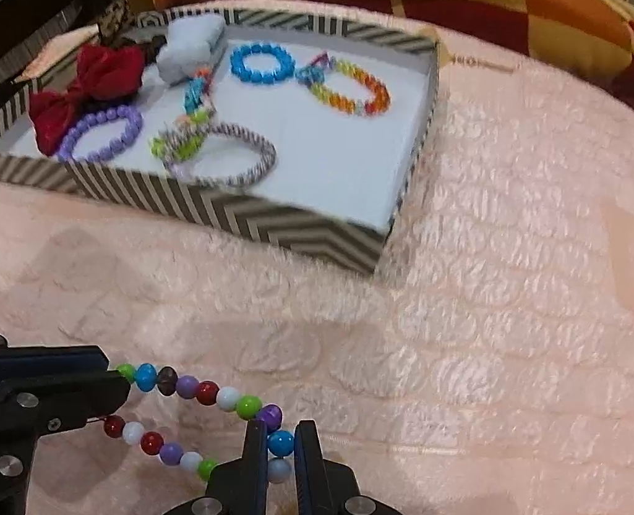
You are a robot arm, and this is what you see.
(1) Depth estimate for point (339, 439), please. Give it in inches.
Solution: Depth: 5.6in.
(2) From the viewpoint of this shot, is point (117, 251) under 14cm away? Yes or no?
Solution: no
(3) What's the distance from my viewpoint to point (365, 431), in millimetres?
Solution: The camera is 145mm from point (365, 431).
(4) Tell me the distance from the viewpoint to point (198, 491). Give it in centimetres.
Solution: The depth is 12.6cm.
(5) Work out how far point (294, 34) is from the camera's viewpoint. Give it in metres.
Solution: The camera is 0.307m from point (294, 34).
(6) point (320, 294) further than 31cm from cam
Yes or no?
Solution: no
